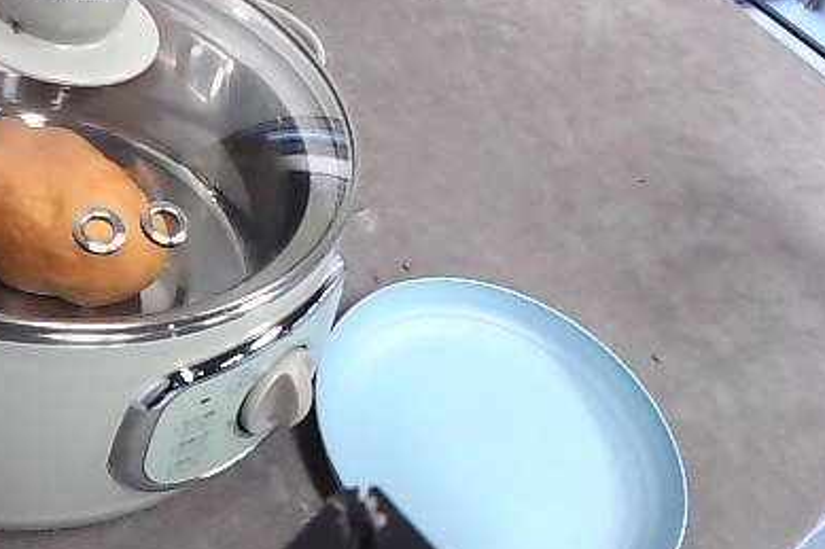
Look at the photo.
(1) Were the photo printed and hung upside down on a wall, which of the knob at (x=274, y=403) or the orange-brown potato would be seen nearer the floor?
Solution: The orange-brown potato.
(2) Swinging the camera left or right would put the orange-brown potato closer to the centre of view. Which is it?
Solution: Left.
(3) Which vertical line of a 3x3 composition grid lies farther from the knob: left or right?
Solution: Right.
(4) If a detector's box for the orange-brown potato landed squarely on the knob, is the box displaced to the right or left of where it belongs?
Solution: Right.
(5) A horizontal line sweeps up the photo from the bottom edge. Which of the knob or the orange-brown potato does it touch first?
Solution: The knob.
